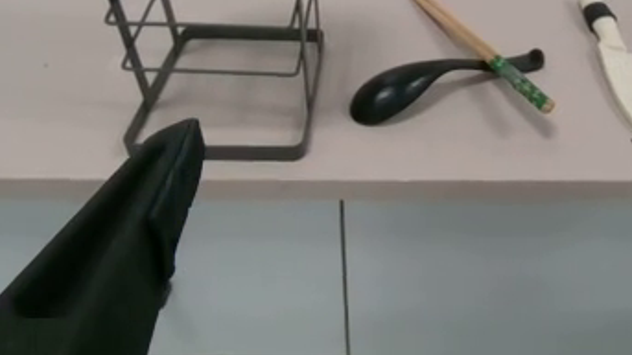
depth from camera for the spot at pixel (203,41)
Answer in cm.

50.3 centimeters

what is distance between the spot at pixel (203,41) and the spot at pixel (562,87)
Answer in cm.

28.8 centimeters

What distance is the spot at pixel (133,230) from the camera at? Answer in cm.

9.9 centimeters

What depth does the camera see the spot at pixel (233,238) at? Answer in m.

0.434 meters

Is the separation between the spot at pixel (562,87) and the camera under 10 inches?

no

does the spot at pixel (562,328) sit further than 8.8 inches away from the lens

yes

